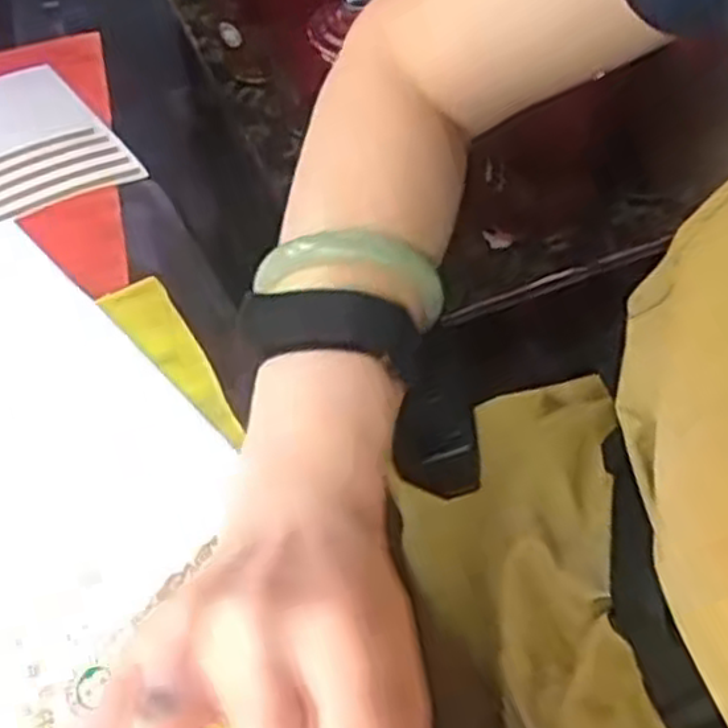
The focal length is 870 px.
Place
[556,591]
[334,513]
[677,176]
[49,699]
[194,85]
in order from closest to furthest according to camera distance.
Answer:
[334,513], [49,699], [556,591], [677,176], [194,85]

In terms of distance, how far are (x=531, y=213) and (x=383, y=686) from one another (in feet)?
1.81

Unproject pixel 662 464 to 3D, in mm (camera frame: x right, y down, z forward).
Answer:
(82, 28, 262)

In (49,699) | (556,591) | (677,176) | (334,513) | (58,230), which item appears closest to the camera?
(334,513)

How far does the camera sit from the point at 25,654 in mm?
355

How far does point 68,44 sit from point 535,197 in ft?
1.21

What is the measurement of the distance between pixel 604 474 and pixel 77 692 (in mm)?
256

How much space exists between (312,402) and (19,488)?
178 mm

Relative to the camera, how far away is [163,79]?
46.54 inches

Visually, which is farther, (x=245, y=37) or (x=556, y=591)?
(x=245, y=37)

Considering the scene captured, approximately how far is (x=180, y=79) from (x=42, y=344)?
832mm

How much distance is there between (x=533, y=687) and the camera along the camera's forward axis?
0.39 metres

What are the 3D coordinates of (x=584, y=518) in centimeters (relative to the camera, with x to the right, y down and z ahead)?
(9.8, 7.0, 42.1)

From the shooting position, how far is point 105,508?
1.274 feet

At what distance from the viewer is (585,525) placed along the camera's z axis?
0.42 meters

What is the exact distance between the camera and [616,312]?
82.3 centimetres

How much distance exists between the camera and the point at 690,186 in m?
0.75

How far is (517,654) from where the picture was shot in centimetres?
40.2

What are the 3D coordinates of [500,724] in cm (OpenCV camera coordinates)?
(6.4, 17.4, 44.1)

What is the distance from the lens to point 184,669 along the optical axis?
0.695ft

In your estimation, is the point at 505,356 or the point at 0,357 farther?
the point at 505,356

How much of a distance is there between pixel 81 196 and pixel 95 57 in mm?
133

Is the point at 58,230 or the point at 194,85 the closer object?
the point at 58,230
